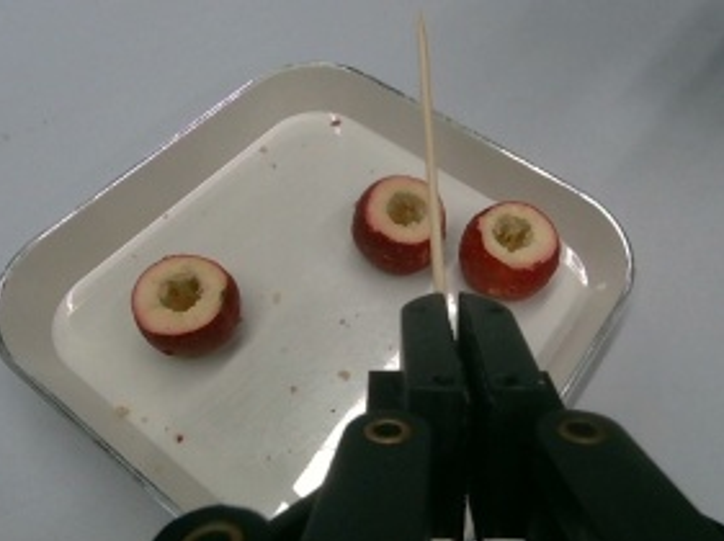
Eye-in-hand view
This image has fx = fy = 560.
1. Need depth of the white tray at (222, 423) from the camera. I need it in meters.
Approximately 0.157 meters.
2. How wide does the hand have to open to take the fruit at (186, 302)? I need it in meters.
I'd say 0.029 meters.
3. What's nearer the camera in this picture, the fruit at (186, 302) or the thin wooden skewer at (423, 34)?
It looks like the fruit is nearer.
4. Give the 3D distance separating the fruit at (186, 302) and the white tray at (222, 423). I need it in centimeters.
Best guess: 3.8 centimeters.
